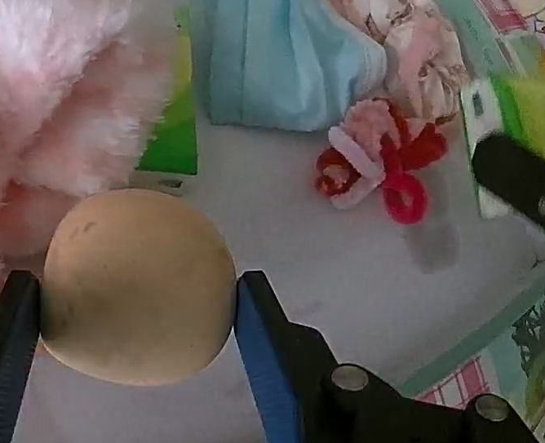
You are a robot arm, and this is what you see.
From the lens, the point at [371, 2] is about 20.0cm away.
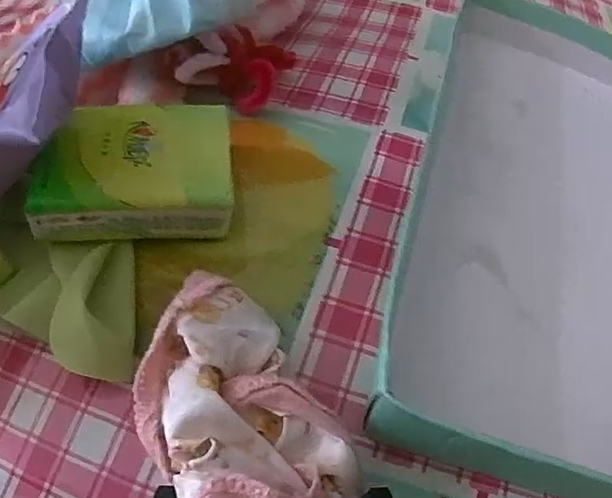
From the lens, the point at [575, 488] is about 10.4cm away.
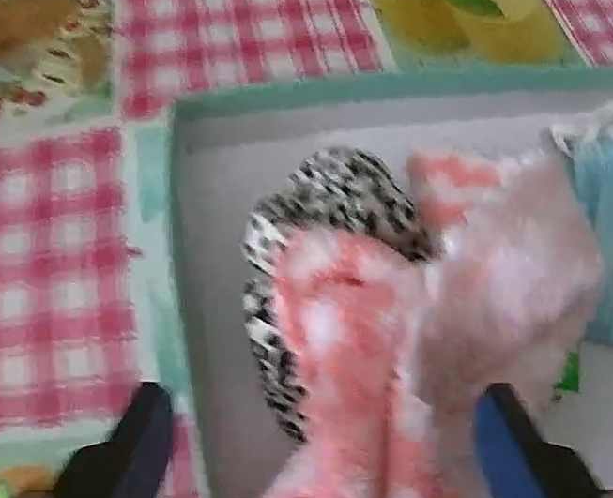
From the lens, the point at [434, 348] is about 12.8cm away.
